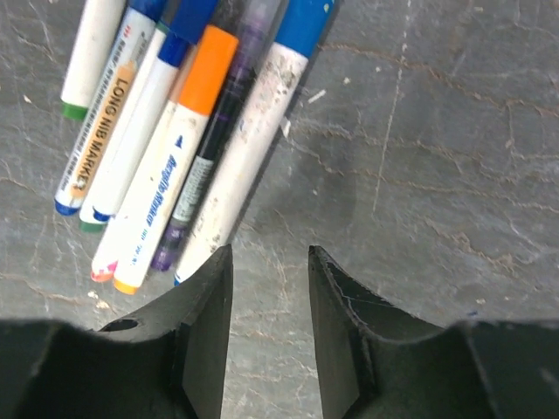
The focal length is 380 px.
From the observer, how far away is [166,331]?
0.067 meters

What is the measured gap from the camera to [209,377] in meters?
0.089

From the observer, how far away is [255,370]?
0.197 meters

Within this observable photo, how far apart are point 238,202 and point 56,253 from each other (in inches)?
3.90

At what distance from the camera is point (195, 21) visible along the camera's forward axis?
12.9 centimetres

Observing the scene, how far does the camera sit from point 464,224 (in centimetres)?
16.6

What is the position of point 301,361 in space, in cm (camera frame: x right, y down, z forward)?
(1.1, 7.8, 19.4)

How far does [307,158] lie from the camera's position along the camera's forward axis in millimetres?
161

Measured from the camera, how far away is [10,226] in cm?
17.9

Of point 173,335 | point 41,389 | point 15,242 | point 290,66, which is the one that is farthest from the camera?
point 15,242

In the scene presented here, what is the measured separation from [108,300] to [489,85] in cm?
19.8

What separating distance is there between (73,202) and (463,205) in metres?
0.169

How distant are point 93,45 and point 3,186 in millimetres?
83

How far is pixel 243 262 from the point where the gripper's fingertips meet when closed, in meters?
0.033

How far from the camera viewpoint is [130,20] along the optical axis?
5.44 inches

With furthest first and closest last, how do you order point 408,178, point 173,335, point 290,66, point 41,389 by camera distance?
point 408,178 → point 290,66 → point 173,335 → point 41,389

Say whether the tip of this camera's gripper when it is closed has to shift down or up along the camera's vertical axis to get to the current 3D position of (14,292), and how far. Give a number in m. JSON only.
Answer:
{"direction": "down", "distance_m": 0.026}

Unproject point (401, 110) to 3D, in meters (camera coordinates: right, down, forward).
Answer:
(0.049, -0.040, 0.153)

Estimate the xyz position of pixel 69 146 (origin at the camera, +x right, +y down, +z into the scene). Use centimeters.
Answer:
(-9.3, -2.8, 16.6)

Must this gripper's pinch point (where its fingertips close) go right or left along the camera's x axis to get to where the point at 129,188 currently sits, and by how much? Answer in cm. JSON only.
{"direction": "left", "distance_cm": 5.9}

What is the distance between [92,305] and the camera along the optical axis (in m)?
0.190

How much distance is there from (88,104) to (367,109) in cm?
11.3

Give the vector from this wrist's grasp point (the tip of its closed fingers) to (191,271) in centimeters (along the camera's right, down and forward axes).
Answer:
(-3.5, 1.0, 1.4)

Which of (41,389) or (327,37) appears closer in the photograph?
(41,389)

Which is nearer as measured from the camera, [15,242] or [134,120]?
[134,120]

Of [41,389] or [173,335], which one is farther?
[173,335]

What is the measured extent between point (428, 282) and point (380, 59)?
3.98 inches
